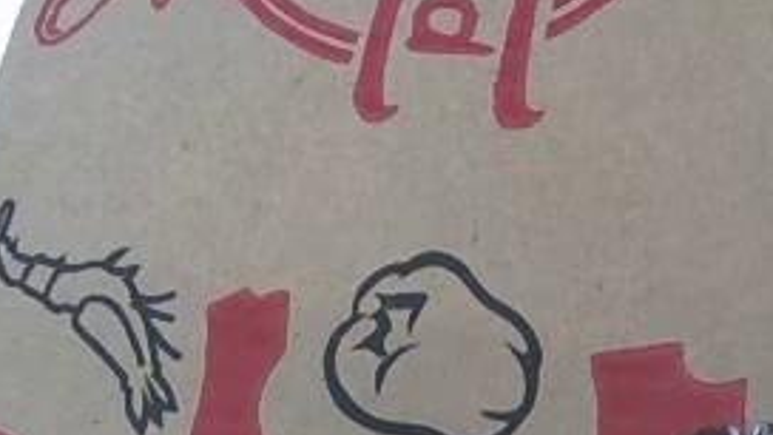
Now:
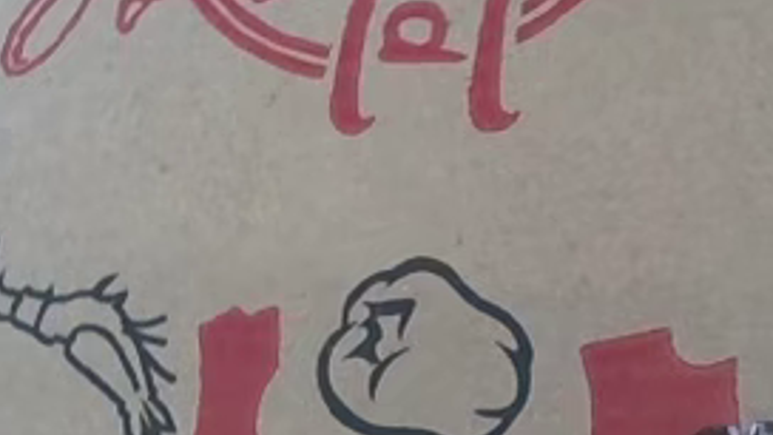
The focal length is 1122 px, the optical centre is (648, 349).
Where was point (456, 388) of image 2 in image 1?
[462, 387]
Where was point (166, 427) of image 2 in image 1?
[167, 406]
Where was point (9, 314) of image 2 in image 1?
[20, 279]
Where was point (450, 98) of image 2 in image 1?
[475, 91]
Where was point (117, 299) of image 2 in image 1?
[128, 273]
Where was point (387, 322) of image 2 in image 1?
[397, 316]
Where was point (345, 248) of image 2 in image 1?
[356, 242]
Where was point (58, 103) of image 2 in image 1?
[77, 74]
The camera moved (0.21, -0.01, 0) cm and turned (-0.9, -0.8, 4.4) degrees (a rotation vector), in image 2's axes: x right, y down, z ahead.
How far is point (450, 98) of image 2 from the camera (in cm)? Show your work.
In image 1: (475, 91)
Lens distortion: small
Corrected for the turn = (475, 91) rotated by (0.9, 0.8, -4.4) degrees = (470, 86)
Shift in x = 470 − 450 = 20 px
Pixels from centre = 470 − 648 = -178 px
Depth = (focal length × move right − pixels from centre × move ahead) ÷ shift = (1122 × 0.21 − (-178) × 0) ÷ 20 = (235.62 − 0) ÷ 20 = 235.62 ÷ 20 = 11.8 cm
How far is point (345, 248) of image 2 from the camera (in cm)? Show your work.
In image 1: (356, 242)
Lens distortion: small
Corrected for the turn = (356, 242) rotated by (0.9, 0.8, -4.4) degrees = (364, 247)
Shift in x = 364 − 345 = 19 px
Pixels from centre = 364 − 648 = -284 px
Depth = (focal length × move right − pixels from centre × move ahead) ÷ shift = (1122 × 0.21 − (-284) × 0) ÷ 19 = (235.62 − 0) ÷ 19 = 235.62 ÷ 19 = 12.4 cm
